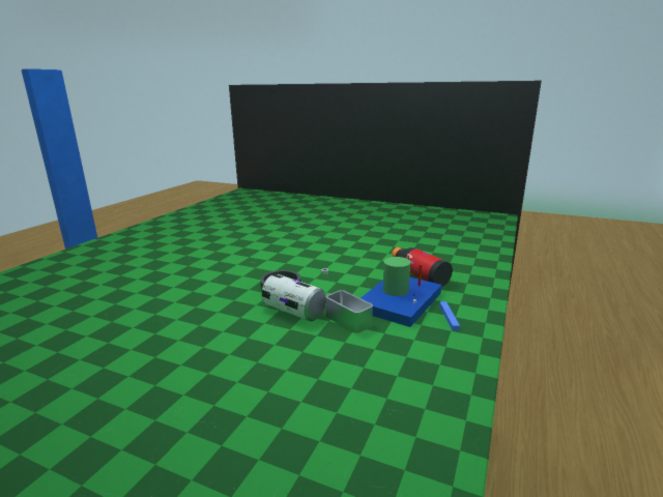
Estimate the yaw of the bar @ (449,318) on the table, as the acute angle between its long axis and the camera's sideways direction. approximately 89 degrees
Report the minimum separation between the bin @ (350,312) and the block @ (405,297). approximately 1.3 centimetres
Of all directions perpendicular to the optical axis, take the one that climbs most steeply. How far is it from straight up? approximately 21 degrees
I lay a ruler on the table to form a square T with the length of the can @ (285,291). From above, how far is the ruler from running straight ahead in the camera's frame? approximately 37 degrees
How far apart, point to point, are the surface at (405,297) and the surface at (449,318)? approximately 9.9 centimetres
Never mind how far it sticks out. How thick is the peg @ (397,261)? approximately 5.4 centimetres
